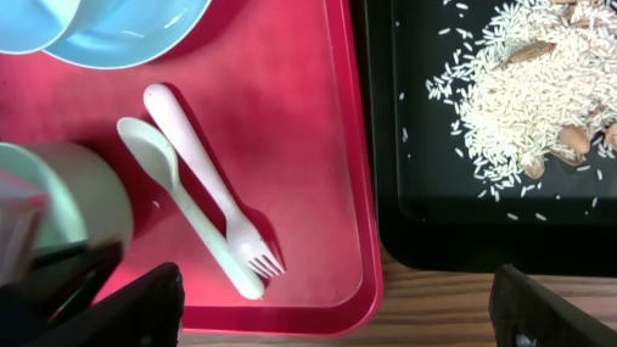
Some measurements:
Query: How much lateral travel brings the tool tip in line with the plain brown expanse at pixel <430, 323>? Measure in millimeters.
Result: right by 66 mm
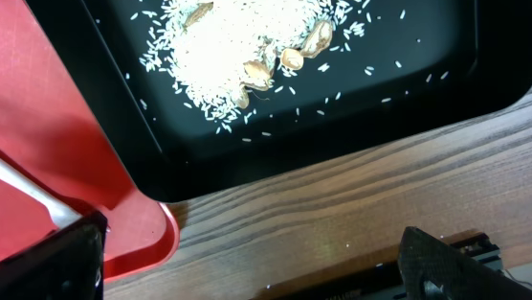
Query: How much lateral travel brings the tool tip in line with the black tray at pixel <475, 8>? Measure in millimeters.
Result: right by 148 mm
